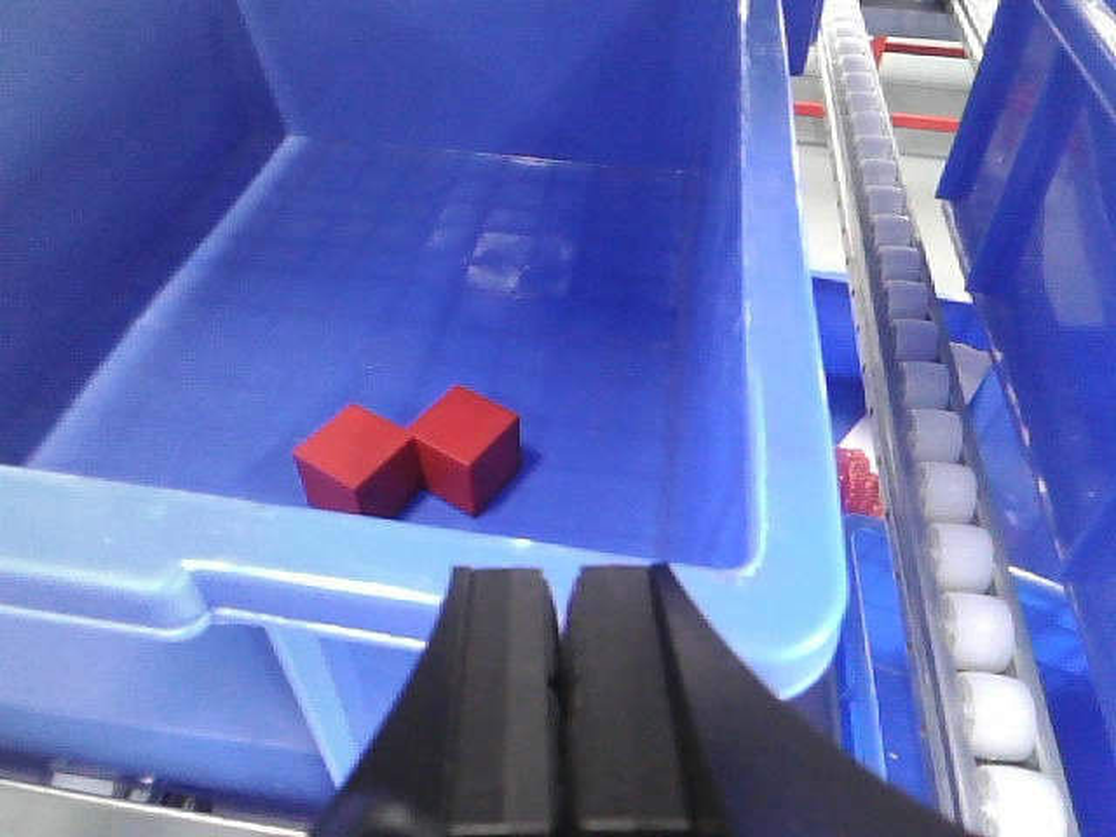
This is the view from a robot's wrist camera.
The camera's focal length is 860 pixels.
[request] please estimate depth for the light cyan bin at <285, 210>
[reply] 552 mm.
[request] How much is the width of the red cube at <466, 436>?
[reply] 47 mm.
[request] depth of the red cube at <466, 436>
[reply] 363 mm.
